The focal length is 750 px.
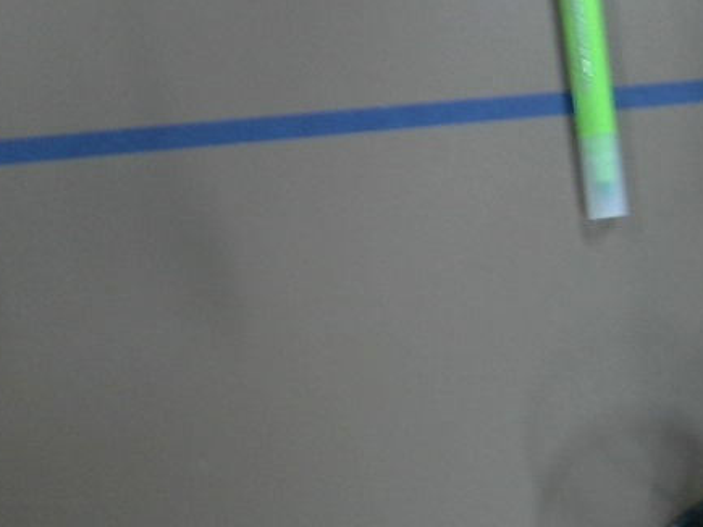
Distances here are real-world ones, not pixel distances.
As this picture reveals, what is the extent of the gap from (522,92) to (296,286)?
12.7cm

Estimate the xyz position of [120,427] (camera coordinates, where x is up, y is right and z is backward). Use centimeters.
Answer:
(-6.8, -9.5, -31.5)

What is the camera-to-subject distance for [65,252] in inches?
12.38

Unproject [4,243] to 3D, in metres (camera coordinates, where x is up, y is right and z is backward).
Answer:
(0.008, -0.138, -0.314)

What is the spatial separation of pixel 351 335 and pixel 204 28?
5.45 inches

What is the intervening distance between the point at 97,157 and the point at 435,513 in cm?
20.4

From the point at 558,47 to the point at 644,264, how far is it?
0.10m

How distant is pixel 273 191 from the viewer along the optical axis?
1.040ft

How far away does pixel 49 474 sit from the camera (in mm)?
314

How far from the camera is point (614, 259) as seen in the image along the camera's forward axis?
32.1 cm

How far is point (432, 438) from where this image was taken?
318mm

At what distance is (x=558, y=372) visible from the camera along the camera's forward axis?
32.0cm

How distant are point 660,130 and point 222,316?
0.20 meters

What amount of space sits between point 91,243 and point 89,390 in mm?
60

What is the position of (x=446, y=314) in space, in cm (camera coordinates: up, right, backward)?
(-2.2, 4.1, -31.8)

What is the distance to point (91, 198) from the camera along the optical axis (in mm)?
315

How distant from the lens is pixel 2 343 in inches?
12.34

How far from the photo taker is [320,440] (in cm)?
31.7
